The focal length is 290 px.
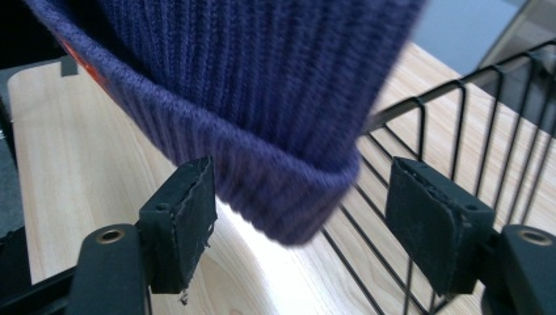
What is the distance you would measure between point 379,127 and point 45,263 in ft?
1.209

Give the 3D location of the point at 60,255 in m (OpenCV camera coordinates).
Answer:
(-0.191, 0.086, 0.249)

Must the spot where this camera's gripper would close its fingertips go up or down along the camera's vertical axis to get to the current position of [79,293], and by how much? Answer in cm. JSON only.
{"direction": "down", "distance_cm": 1.6}

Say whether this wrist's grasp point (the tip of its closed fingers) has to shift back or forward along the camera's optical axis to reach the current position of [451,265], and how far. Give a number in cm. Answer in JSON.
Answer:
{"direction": "back", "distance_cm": 4.5}

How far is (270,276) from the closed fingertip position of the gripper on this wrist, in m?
0.171

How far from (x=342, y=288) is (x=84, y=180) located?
0.912 ft

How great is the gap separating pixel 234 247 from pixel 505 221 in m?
0.287

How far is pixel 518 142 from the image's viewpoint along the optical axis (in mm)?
375

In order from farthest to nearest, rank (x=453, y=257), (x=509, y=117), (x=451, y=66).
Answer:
1. (x=451, y=66)
2. (x=509, y=117)
3. (x=453, y=257)

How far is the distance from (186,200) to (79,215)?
0.265m

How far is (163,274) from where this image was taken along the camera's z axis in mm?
68

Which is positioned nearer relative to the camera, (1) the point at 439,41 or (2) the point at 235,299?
(2) the point at 235,299

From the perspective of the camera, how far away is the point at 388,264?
261 millimetres

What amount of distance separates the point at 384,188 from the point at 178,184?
0.922 ft

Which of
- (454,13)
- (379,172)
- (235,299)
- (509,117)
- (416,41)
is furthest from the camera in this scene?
(416,41)

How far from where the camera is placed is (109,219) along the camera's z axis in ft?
0.889

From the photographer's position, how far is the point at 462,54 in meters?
1.329

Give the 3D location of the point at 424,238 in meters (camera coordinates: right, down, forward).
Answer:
(0.040, 0.022, 0.078)

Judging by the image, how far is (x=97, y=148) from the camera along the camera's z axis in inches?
12.62

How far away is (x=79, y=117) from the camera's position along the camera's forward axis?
347 mm

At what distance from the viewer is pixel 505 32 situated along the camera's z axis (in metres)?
1.154

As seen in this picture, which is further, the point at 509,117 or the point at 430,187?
the point at 509,117

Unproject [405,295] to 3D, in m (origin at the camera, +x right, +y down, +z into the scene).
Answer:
(0.110, 0.118, 0.241)

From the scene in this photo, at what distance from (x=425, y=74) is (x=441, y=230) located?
0.455m

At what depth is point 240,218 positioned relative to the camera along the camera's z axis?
0.926ft

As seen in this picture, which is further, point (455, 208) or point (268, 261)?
point (268, 261)

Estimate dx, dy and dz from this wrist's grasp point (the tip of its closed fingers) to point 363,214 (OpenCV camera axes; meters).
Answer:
(0.080, 0.053, 0.182)
